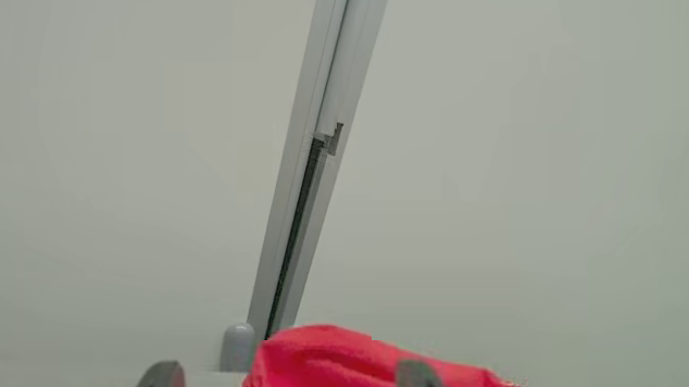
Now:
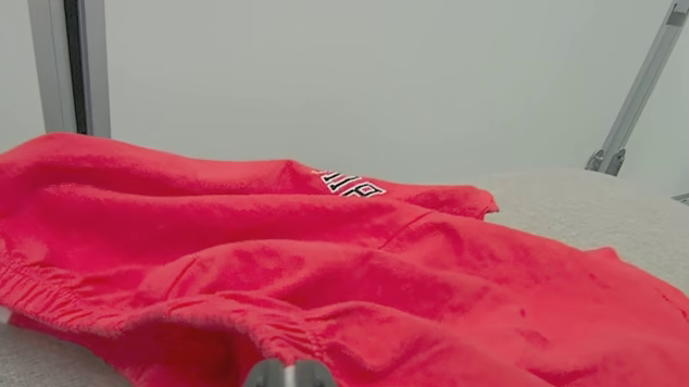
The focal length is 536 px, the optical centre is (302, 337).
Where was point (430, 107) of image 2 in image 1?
[588, 311]
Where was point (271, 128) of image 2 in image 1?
[438, 304]
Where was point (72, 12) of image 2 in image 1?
[307, 192]
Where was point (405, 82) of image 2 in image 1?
[569, 286]
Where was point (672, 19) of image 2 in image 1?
out of view
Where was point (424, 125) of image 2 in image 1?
[579, 326]
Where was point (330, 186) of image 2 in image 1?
out of view
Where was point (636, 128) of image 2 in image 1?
out of view
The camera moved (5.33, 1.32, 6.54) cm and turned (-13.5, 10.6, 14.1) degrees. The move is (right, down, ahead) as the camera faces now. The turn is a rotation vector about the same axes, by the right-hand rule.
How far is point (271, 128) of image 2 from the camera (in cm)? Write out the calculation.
Same point in image 1: (438, 304)
Lens distortion: small
With the camera's turn undone = (438, 304) rotated by (13.5, -10.6, -14.1) degrees = (313, 155)
Disparity in x = 313 - 271 = 42 px
Pixels from centre = 313 - 302 = 11 px
Depth = (focal length · move right - pixels from centre · move ahead) / disparity = (536 · 5.33 - 11 · 6.54) / 42 = (2856.88 - 71.94) / 42 = 2784.94 / 42 = 66.3 cm
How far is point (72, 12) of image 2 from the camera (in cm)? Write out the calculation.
Same point in image 1: (307, 192)
Lens distortion: too large to triangulate
Depth ≈ 49.4 cm
